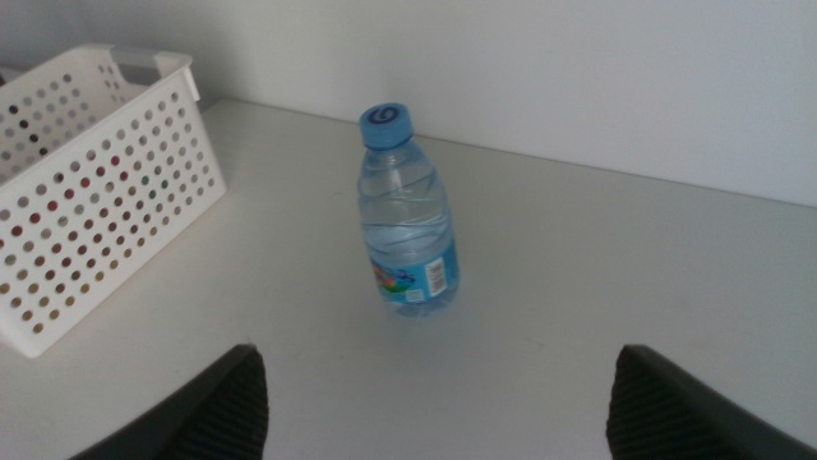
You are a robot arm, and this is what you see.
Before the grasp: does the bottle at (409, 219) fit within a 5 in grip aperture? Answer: Yes
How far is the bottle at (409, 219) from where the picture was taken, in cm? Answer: The bottle at (409, 219) sits about 38.5 cm away.
